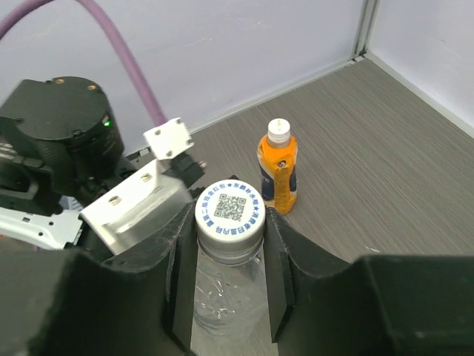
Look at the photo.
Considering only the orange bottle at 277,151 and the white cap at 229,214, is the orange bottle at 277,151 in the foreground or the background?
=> the background
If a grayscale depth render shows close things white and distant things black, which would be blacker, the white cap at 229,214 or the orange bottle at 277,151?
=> the orange bottle
